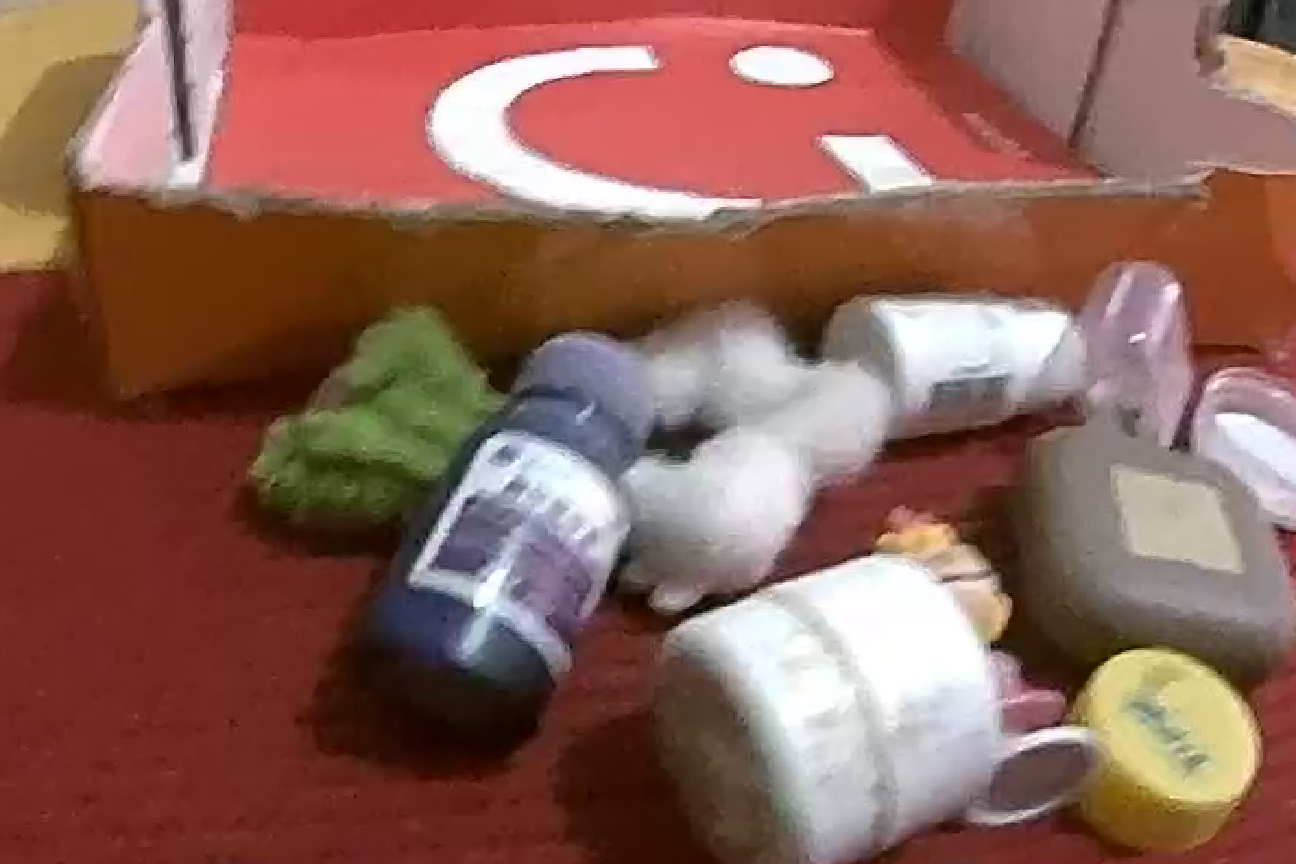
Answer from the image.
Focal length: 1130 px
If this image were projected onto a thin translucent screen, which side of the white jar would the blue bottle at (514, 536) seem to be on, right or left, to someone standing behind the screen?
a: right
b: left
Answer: a
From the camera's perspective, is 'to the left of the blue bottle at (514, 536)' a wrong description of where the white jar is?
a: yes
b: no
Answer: a
